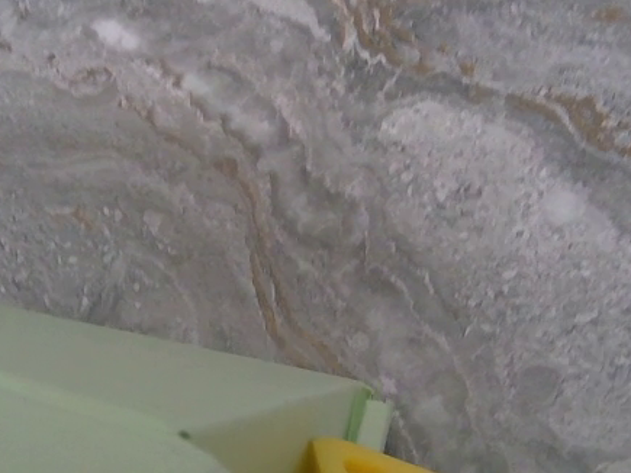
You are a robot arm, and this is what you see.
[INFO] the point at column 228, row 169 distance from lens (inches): 8.3
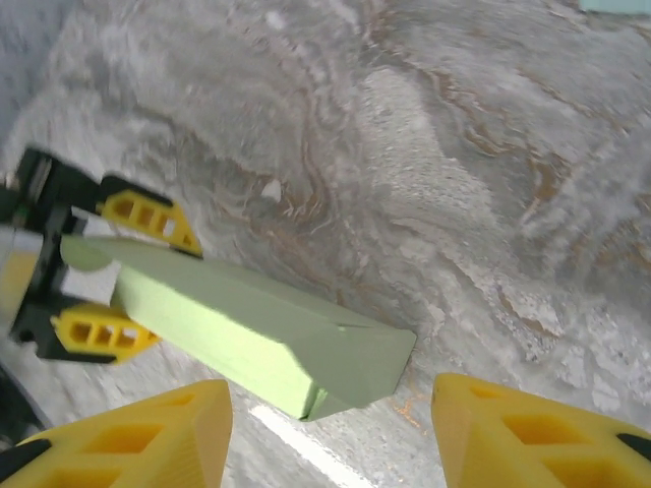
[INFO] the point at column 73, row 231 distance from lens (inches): 9.2
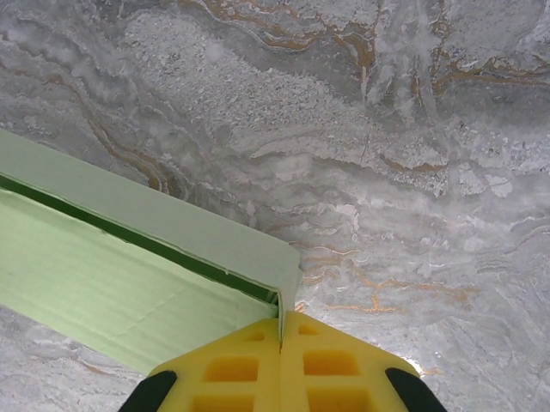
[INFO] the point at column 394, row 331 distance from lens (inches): 8.0
